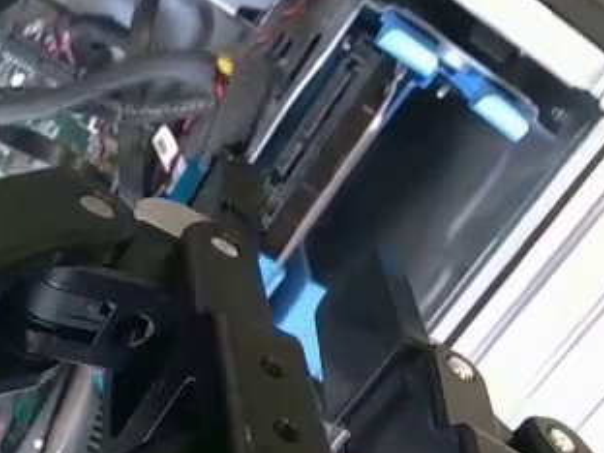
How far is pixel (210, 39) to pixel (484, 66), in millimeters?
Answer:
164 mm
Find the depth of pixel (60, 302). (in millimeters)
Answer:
103 mm
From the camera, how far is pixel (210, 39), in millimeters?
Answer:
339 mm
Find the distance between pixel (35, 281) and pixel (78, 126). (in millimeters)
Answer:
247 mm
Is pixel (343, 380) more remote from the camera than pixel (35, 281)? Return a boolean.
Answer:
True
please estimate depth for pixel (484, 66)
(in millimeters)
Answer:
206 mm
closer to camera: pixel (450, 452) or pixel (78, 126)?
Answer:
Pixel (450, 452)
